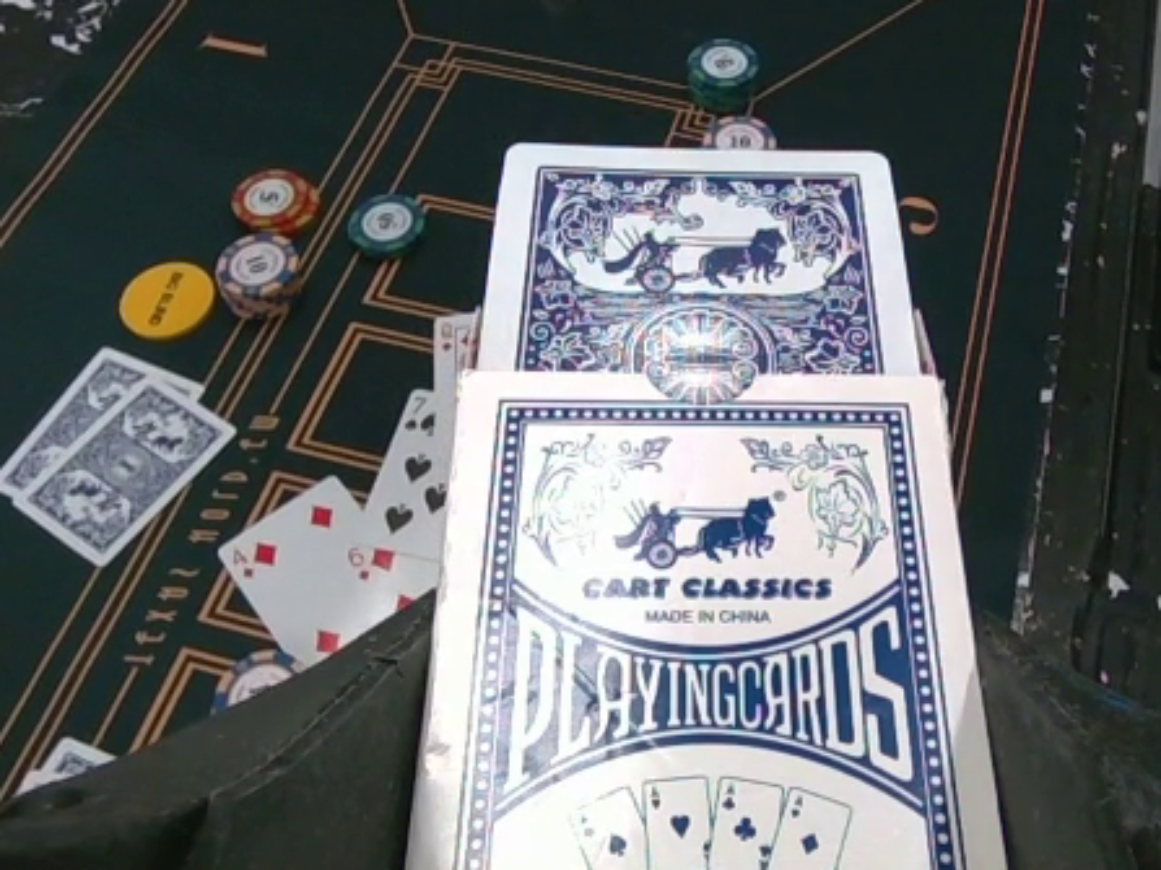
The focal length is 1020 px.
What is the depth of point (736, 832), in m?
0.106
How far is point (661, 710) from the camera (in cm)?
11.3
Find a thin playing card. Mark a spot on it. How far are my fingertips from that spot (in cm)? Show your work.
Where the fingertips would meet: at (705, 618), depth ≈ 14.9 cm
Thin playing card: at (128, 466), depth ≈ 48.7 cm
Ahead = object depth - fingertip depth = 48.7 - 14.9 = 33.8 cm
Right of the fingertips ≈ -28.3 cm
Down from the fingertips ≈ -3.2 cm
Straight-line distance = sqrt(ahead^2 + right^2 + down^2) = sqrt(33.8^2 + (-28.3)^2 + (-3.2)^2) = 44.2 cm
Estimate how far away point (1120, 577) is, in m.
0.479
